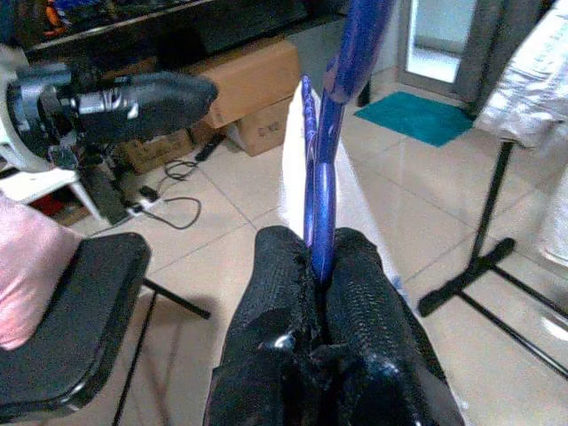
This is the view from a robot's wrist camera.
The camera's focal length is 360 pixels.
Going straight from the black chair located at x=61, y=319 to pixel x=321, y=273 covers 74.9 cm.
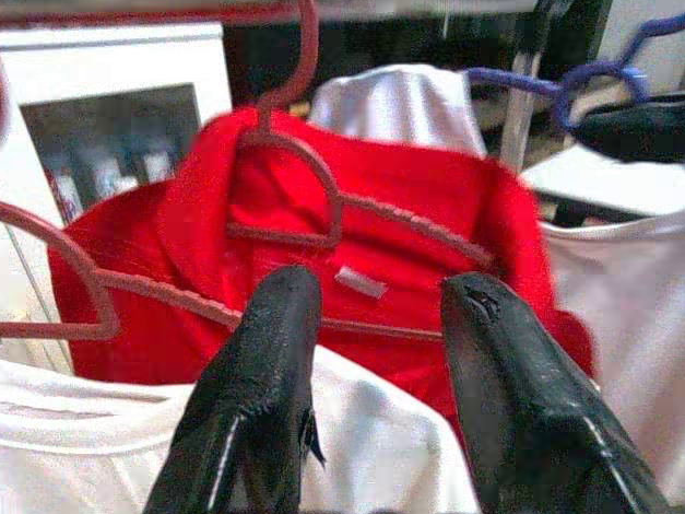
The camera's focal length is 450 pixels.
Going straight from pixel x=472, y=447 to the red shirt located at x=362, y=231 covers 17.0 cm.
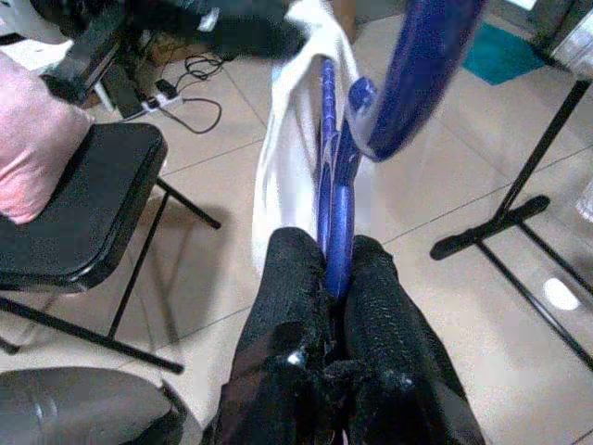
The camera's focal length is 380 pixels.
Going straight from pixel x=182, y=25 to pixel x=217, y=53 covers 1.9 cm.
